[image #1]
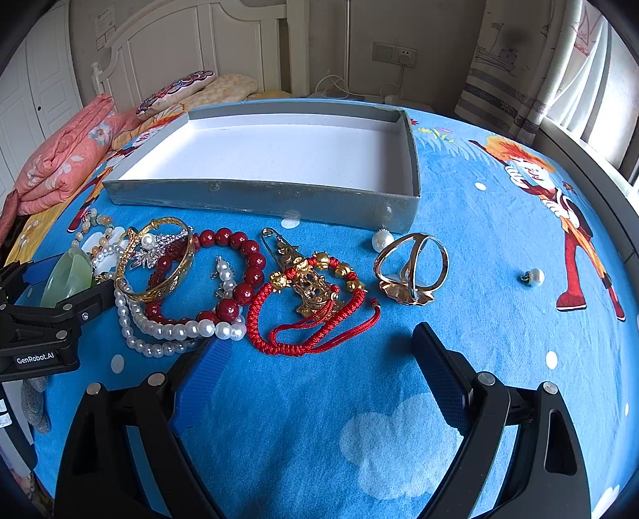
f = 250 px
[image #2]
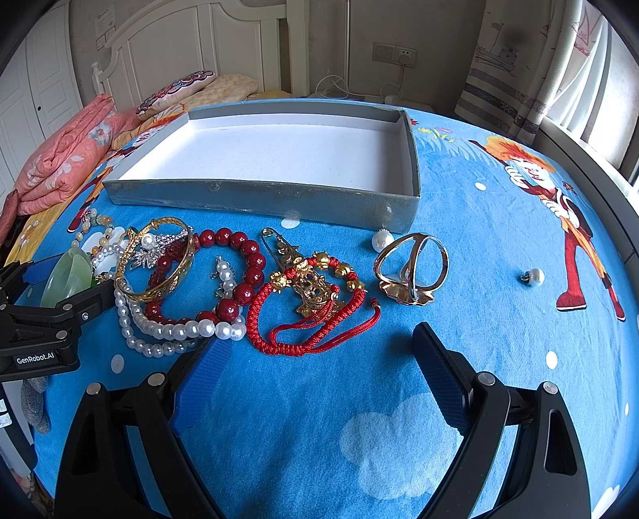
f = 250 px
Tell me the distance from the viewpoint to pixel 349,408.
96 mm
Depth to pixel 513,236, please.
159 mm
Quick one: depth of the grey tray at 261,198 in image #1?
155 mm
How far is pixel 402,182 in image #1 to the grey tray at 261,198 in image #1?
111 mm
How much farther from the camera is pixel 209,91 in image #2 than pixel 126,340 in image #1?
613 mm
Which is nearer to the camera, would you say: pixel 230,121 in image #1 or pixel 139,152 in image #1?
Pixel 139,152 in image #1
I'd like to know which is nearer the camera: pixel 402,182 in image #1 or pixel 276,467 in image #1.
Pixel 276,467 in image #1
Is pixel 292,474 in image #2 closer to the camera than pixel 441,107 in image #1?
Yes
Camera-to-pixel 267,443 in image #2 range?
86 mm
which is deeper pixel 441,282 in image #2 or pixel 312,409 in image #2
Pixel 441,282 in image #2
